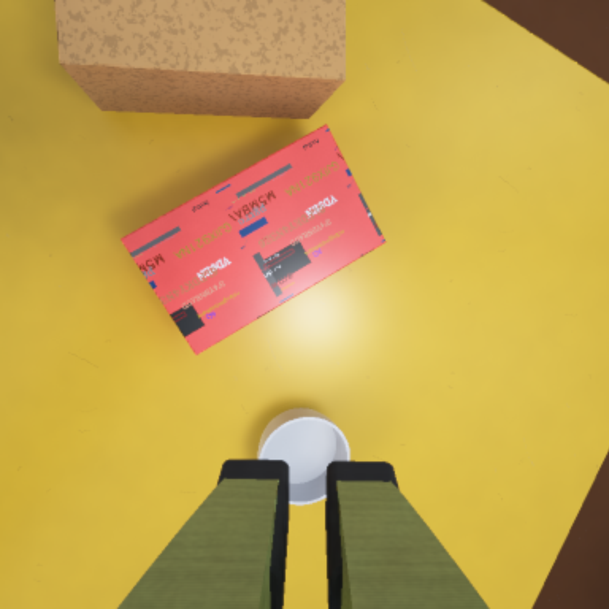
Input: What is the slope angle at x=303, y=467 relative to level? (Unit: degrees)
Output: 0 degrees
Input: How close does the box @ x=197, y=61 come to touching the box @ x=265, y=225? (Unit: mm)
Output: 12mm
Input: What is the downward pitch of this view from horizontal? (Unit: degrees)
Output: 75 degrees
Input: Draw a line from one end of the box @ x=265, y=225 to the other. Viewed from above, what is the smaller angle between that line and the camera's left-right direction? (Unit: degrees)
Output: 29 degrees
